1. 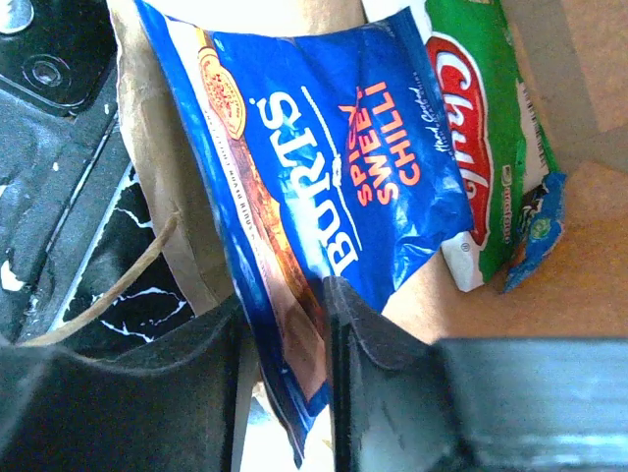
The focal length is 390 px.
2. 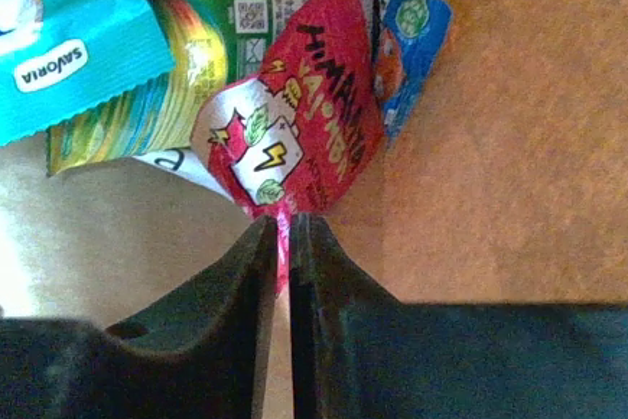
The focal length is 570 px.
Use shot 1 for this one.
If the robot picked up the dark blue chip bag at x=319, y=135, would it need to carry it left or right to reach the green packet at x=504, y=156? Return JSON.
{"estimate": "right"}
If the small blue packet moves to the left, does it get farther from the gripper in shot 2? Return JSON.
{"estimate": false}
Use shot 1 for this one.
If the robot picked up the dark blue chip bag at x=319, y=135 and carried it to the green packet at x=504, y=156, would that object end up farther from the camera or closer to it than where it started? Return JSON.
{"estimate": "farther"}
